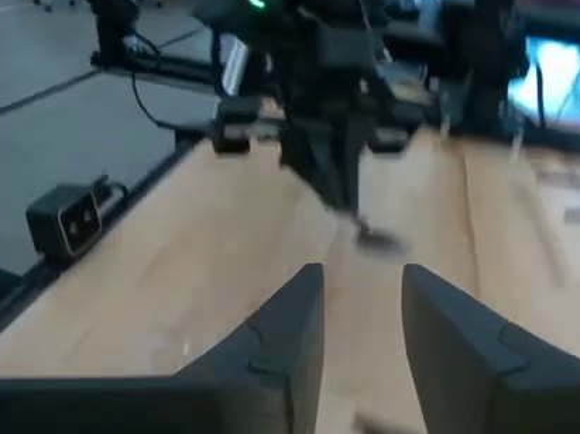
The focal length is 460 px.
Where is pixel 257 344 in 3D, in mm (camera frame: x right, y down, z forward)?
(-5, 18, 66)

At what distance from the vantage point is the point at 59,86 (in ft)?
9.20

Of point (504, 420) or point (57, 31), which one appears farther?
point (57, 31)

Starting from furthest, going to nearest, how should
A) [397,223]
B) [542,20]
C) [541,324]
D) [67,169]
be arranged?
1. [67,169]
2. [542,20]
3. [397,223]
4. [541,324]

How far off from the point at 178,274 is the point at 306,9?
0.774 feet

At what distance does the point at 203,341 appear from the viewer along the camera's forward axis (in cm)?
32.9

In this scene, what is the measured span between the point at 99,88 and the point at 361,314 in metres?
2.89

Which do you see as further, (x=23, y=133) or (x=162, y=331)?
(x=23, y=133)

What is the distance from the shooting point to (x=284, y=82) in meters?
0.38

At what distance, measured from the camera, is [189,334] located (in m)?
0.33

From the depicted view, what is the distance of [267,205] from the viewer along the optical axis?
1.566ft

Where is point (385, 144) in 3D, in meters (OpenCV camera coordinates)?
(0.091, -0.069, 0.427)

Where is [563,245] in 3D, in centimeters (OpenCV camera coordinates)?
(28.5, 3.0, 45.5)

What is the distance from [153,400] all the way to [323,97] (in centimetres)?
35.3

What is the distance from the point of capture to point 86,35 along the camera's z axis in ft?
12.25

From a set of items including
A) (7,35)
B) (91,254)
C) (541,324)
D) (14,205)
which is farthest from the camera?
(7,35)

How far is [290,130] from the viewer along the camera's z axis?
366 millimetres

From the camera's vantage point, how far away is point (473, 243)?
44.9 cm

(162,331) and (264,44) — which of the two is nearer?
(162,331)

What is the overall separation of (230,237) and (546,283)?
0.962 feet

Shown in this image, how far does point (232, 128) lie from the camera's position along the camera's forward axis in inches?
14.61

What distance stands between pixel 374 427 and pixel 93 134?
2.36 m

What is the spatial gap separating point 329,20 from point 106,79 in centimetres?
298.9
